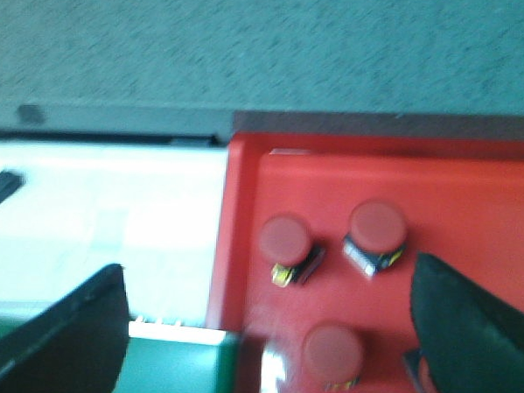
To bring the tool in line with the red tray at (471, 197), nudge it right.
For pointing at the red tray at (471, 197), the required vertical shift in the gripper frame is down.
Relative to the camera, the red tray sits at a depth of 354 millimeters.
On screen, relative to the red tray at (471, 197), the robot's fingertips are lower.
